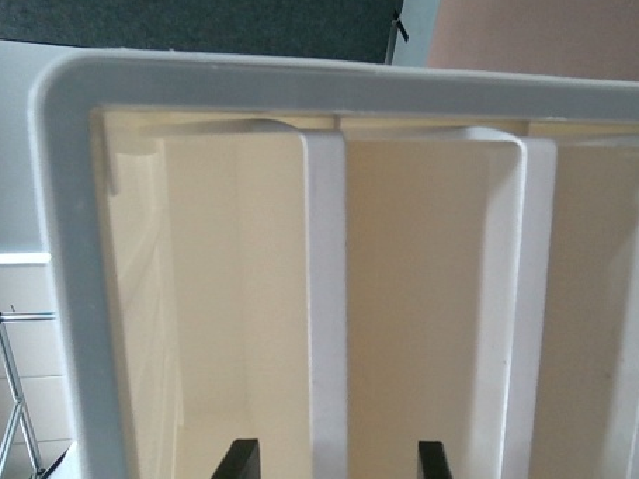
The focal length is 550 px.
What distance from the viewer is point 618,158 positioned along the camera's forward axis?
0.19 m

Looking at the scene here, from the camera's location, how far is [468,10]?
1.756 ft

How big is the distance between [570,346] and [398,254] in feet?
0.27

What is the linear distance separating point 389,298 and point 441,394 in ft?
0.15

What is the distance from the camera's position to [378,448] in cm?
21.5

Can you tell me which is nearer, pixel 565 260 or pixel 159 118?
pixel 159 118

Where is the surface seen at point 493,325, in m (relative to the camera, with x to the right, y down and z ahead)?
(0.061, 0.030, 0.185)

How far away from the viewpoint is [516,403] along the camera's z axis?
0.17 metres

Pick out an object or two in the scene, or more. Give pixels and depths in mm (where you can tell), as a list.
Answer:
- drawer [218,332]
- white ridge [326,290]: 158 mm

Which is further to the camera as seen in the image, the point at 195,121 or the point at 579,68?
the point at 579,68

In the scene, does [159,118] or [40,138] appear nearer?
[40,138]

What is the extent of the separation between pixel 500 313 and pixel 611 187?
0.07 meters

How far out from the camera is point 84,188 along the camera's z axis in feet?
0.46

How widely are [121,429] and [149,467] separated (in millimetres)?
30

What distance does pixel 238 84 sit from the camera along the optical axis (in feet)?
0.47

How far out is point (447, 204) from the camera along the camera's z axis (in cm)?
19.3

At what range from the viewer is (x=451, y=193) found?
192 mm

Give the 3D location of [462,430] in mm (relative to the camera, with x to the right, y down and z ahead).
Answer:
(56, 75, 204)
